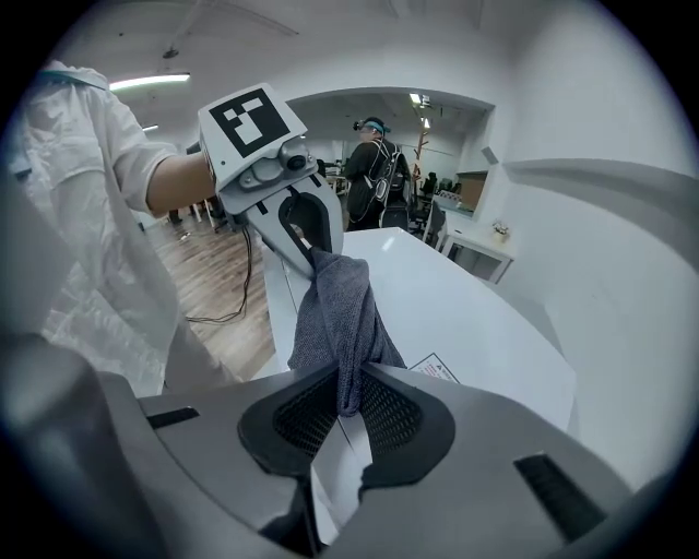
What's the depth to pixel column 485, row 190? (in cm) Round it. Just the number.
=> 148
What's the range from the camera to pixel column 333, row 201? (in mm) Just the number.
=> 172
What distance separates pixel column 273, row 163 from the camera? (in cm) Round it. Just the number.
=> 12
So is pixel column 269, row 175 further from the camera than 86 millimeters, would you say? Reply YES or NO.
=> YES
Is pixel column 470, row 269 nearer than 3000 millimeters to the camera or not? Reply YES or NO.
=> YES
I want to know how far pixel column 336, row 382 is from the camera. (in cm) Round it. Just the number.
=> 10
